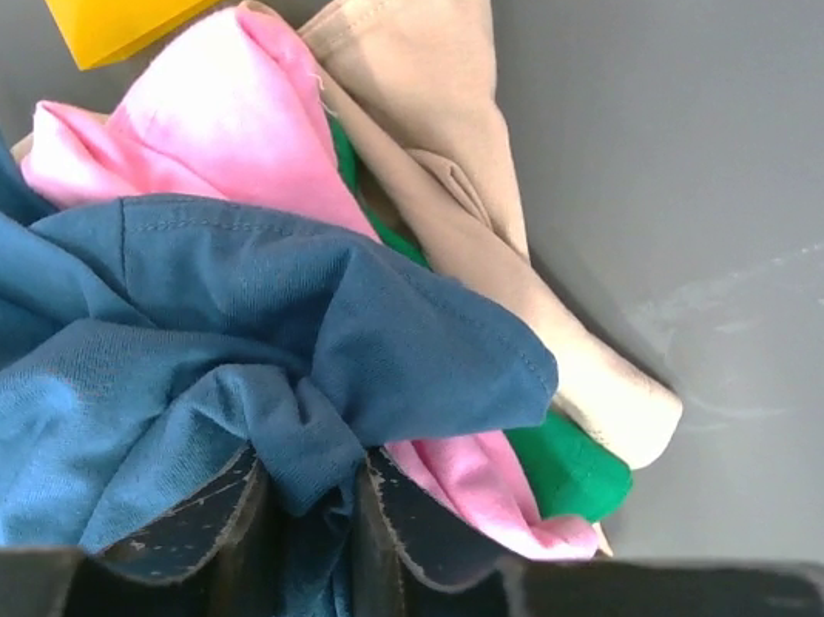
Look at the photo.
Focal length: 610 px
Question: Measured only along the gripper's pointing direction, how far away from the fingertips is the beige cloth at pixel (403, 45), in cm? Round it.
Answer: ~8 centimetres

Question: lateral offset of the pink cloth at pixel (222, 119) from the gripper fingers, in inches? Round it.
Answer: 1 inch to the left

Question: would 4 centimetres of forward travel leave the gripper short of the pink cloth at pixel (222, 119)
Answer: yes

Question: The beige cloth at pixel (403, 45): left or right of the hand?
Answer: right

